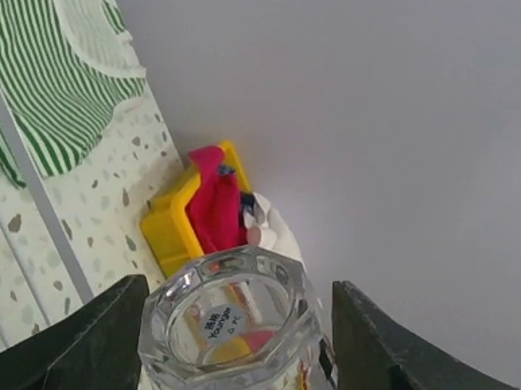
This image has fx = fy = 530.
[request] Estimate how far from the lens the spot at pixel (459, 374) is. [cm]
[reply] The spot at pixel (459, 374) sits about 8.1 centimetres away.
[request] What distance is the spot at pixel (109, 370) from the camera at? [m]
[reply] The camera is 0.107 metres from the spot at pixel (109, 370).
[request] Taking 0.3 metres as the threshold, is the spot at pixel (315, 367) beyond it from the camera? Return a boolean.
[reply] false
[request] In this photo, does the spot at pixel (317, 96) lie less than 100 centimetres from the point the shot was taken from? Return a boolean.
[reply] true
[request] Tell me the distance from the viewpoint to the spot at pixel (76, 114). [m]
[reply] I'd estimate 0.498 metres.
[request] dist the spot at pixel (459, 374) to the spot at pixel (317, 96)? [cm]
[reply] It comes to 68.4 centimetres.
